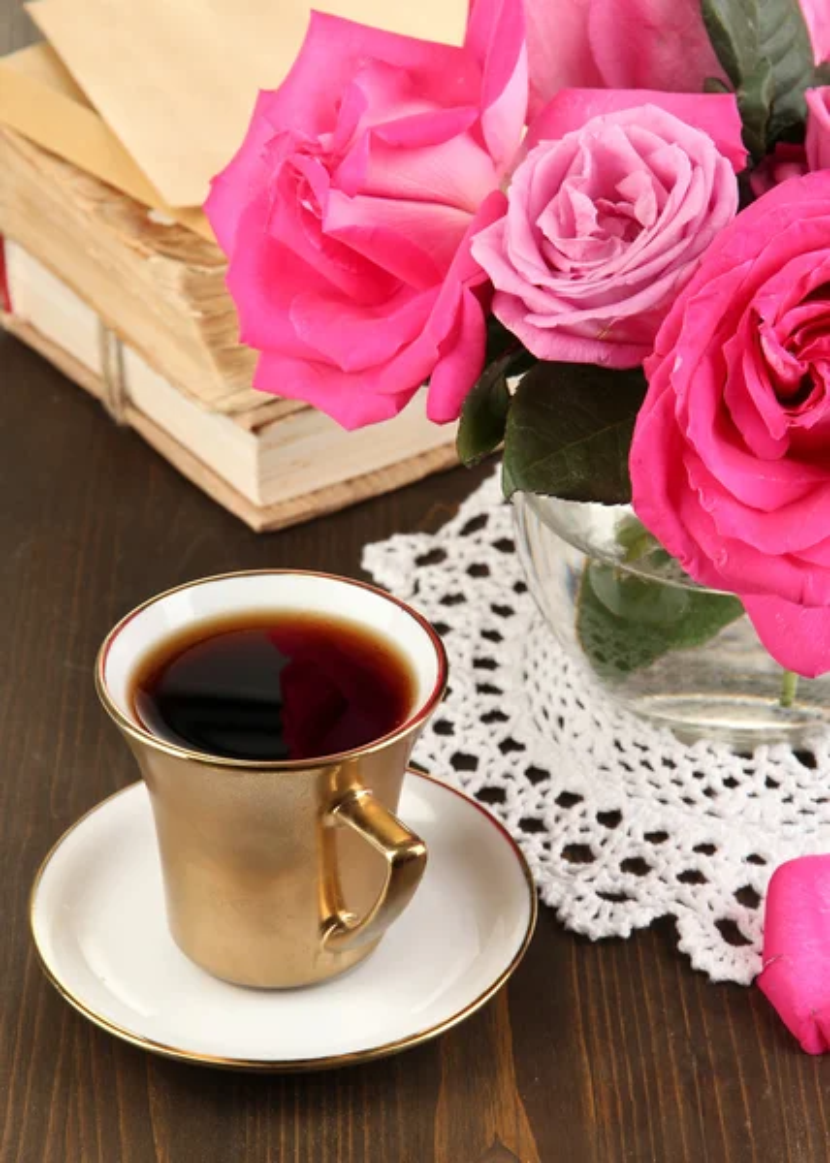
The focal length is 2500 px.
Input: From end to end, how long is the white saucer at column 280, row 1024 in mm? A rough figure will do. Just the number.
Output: 111
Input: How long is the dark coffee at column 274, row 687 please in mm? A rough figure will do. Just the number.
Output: 64
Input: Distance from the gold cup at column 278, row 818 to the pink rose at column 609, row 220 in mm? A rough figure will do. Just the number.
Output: 146
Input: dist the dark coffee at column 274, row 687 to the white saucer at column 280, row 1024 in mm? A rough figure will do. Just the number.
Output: 76
